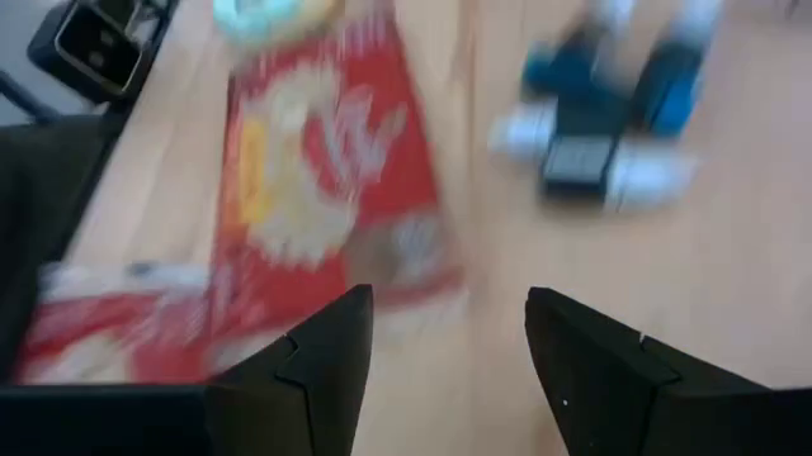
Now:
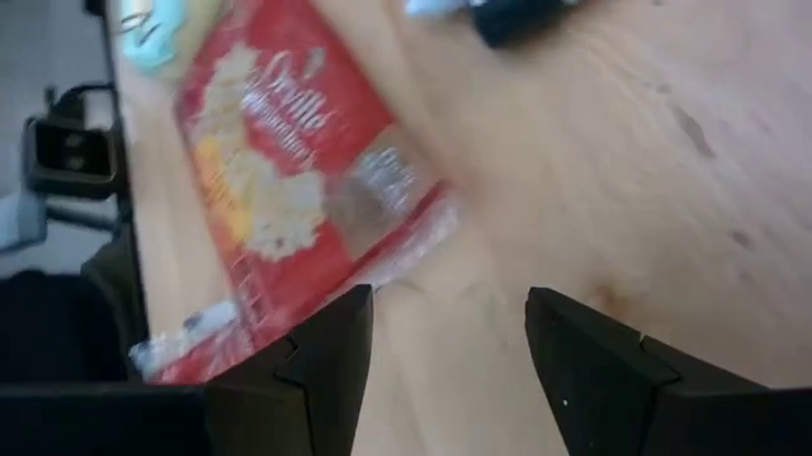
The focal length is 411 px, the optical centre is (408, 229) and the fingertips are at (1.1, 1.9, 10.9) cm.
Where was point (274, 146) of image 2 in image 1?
[323, 164]
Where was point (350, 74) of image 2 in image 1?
[419, 153]
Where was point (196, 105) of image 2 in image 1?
[259, 87]
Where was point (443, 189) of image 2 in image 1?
[459, 277]
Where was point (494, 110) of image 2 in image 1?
[523, 242]
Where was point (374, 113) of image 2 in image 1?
[428, 190]
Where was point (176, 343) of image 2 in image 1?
[104, 281]
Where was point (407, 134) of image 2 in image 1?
[444, 219]
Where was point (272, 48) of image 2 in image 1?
[359, 86]
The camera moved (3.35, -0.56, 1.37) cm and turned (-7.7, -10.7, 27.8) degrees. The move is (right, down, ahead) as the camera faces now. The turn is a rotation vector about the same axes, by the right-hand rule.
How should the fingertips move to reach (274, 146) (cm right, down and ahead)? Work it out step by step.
Same point in image 1: (323, 164)
Lens distortion: small
Without the rotation = (323, 164) rotated by (7.7, 10.7, -27.8) degrees = (364, 140)
Disparity in x = 364 - 274 = 90 px
Pixels from centre = 364 - 408 = -44 px
Depth = (focal length * move right - pixels from centre * move ahead) / disparity = (411 * 3.35 - (-44) * 1.37) / 90 = (1376.85 - (-60.28)) / 90 = 1437.13 / 90 = 16.0 cm
Right of the camera = (x - centre x) * depth / focal length = (274 - 408) * 16.0 / 411 = -5.2 cm
Down from the camera = (y - centre y) * depth / focal length = (146 - 229) * 16.0 / 411 = -3.2 cm
From the fingertips = (right, down, depth) - fingertips = (-5.2, -3.2, 16.0) - (1.1, 1.9, 10.9) = (-6.3, -5.1, 5.1) cm
Is that point where the fingertips would close? no
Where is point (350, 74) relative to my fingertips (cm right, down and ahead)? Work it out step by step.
Same point in image 1: (419, 153)
Lens distortion: small
Without the rotation = (419, 153) rotated by (7.7, 10.7, -27.8) degrees = (443, 80)
Disparity in x = 443 - 350 = 93 px
Pixels from centre = 443 - 408 = 35 px
Depth = (focal length * move right - pixels from centre * move ahead) / disparity = (411 * 3.35 - 35 * 1.37) / 93 = (1376.85 - 47.95) / 93 = 1328.9 / 93 = 14.3 cm
Right of the camera = (x - centre x) * depth / focal length = (350 - 408) * 14.3 / 411 = -2.0 cm
Down from the camera = (y - centre y) * depth / focal length = (74 - 229) * 14.3 / 411 = -5.4 cm
From the fingertips = (right, down, depth) - fingertips = (-2.0, -5.4, 14.3) - (1.1, 1.9, 10.9) = (-3.1, -7.3, 3.4) cm
Is that point where the fingertips would close? no
